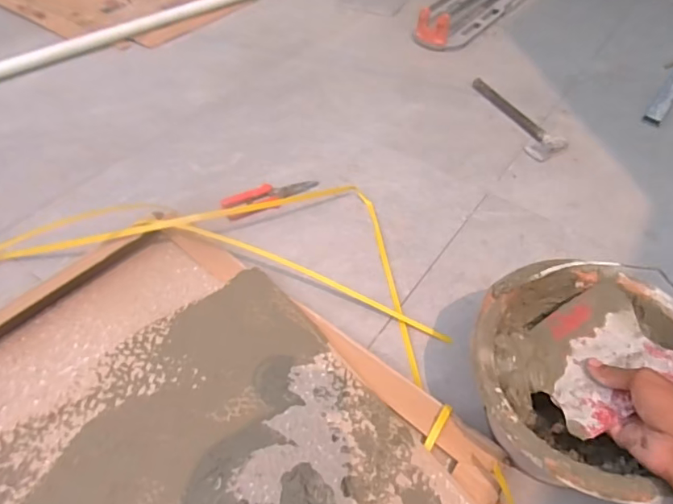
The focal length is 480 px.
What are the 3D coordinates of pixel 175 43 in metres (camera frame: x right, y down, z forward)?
(-0.365, -0.472, 1.091)

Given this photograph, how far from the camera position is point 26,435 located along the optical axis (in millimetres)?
547

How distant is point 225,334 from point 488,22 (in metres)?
1.096

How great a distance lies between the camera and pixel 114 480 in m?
0.511

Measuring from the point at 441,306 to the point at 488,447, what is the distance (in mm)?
215

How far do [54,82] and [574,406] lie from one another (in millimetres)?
1038

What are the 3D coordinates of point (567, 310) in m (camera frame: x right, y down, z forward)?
(0.259, 0.065, 0.538)

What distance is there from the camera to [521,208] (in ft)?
2.721

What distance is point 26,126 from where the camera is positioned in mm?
897

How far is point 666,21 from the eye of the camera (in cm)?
128.1

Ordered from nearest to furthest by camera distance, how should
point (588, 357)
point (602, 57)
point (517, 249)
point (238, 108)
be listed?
point (588, 357)
point (517, 249)
point (238, 108)
point (602, 57)

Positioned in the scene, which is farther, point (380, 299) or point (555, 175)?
point (555, 175)

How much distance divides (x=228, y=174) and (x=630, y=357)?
2.218ft

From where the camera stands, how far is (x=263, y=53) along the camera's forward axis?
1.123 m

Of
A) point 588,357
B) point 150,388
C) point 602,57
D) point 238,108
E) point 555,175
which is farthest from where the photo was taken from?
point 602,57

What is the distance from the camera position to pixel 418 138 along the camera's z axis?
0.949m

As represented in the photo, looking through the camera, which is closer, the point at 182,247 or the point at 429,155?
the point at 182,247

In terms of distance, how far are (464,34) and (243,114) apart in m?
0.623

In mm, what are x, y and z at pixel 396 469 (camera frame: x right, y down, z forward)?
(65, 237, 522)

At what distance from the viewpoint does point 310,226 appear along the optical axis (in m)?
0.789

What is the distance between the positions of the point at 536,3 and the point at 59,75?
1222 millimetres

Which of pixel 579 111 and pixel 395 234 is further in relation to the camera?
pixel 579 111

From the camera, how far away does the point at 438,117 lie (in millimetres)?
1000
